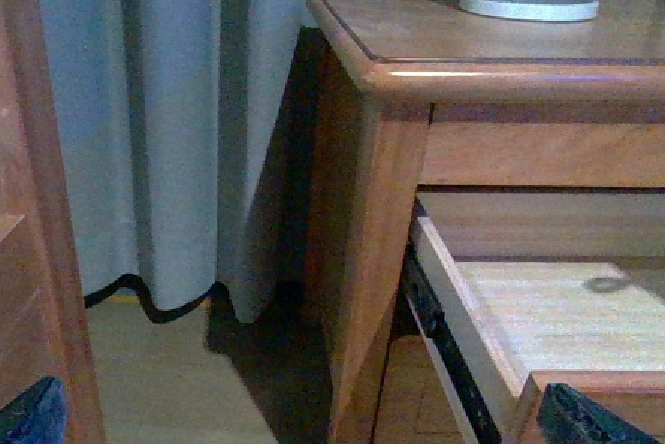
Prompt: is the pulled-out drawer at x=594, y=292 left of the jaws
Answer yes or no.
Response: no

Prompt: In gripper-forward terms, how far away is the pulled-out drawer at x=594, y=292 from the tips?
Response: 11.2 inches or so.

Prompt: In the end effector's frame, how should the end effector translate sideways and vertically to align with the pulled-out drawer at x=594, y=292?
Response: Go 9.5 inches to the right and 6.0 inches down.

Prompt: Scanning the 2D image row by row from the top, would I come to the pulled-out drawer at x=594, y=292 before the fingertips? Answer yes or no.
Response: Yes.

